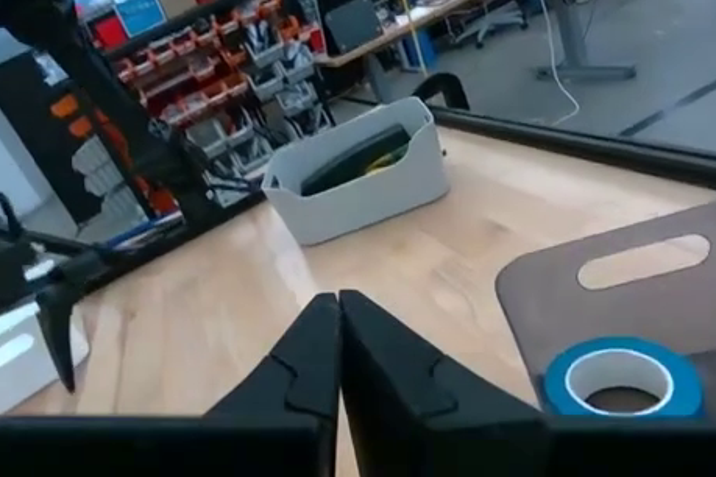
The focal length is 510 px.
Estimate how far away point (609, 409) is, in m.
0.243
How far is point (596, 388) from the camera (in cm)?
24.9
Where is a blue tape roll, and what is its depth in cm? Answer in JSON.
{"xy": [618, 360], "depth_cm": 24.2}
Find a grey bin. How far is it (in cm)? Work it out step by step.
Location: (320, 215)
Endpoints: (272, 205), (439, 141)
Span in pixels = √((439 - 272)² + (205 - 141)²) = 179 px
Real span ≈ 18.4 cm
Distance = focal length × real span / span in pixels = 510 × 18.4 / 179 = 52.4 cm
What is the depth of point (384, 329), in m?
0.083
